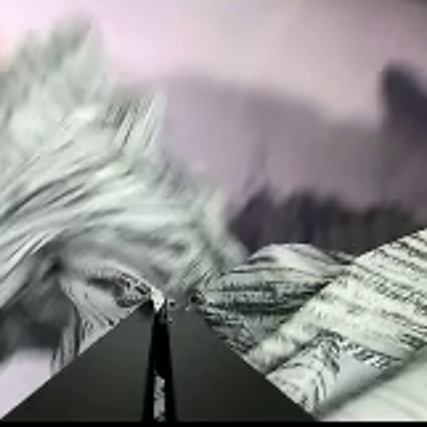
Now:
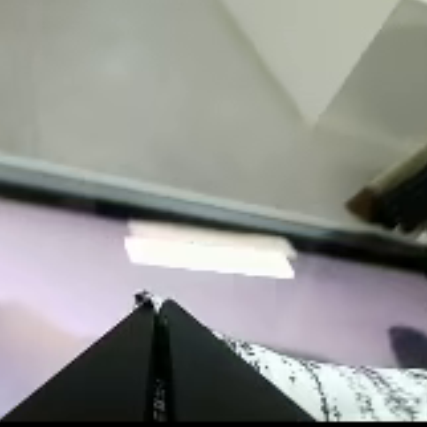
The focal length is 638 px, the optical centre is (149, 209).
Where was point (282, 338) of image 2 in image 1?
[265, 88]
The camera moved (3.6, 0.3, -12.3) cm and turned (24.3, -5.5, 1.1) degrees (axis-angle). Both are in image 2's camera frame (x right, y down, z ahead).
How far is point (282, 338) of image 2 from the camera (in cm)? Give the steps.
In image 1: (265, 88)
Lens distortion: small
With the camera's turn undone = (265, 88) rotated by (-24.3, 5.5, -1.1) degrees = (332, 361)
Parallax in x = 332 - 282 = 50 px
Pixels from centre = 332 - 149 = 183 px
Depth = (focal length × move right - pixels from centre × move ahead) / parallax = (638 × 3.6 - 183 × (-12.3)) / 50 = (2296.8 - (-2250.9)) / 50 = 4547.7 / 50 = 91.0 cm
